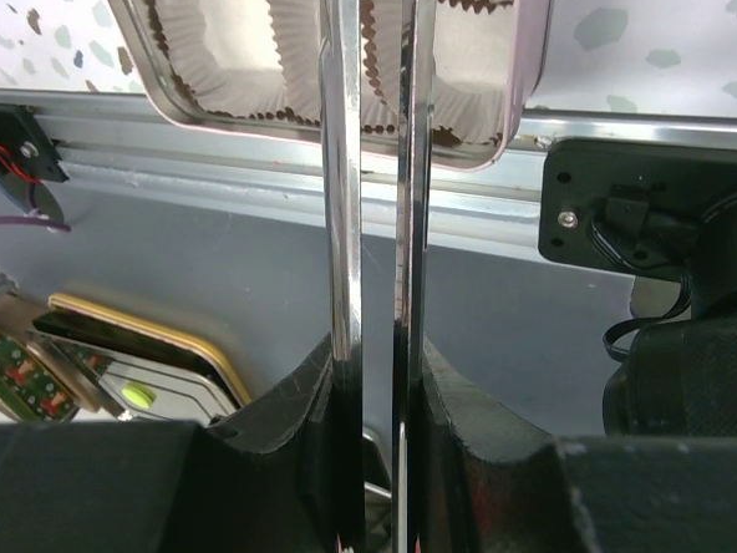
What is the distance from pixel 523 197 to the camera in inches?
10.07

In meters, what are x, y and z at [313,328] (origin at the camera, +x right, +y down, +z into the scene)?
(-0.050, 0.047, 0.443)

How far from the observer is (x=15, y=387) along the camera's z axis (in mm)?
704

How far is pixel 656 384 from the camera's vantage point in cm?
13.7

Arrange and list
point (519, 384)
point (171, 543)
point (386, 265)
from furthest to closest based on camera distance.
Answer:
point (519, 384)
point (386, 265)
point (171, 543)

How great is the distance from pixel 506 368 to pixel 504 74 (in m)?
0.219

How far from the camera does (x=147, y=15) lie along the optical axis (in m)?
0.236

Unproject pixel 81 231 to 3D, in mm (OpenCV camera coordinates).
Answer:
(-300, -47, 517)

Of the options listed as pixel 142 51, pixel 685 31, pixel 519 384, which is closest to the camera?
pixel 685 31

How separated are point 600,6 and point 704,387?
5.72 inches

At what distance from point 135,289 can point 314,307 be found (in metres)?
0.261

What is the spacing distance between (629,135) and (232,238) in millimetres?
295

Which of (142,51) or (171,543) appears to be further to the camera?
(142,51)

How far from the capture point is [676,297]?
25.2cm

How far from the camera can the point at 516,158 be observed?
24.3 cm

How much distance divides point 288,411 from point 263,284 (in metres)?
0.353

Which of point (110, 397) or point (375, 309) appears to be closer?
point (375, 309)

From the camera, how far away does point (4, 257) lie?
0.685 m

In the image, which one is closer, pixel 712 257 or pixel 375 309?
pixel 712 257

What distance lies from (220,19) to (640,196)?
219 mm

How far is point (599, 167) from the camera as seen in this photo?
0.725 feet

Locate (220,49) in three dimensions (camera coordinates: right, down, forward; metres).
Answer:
(-0.077, -0.119, 0.258)

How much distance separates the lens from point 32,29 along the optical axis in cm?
33.7
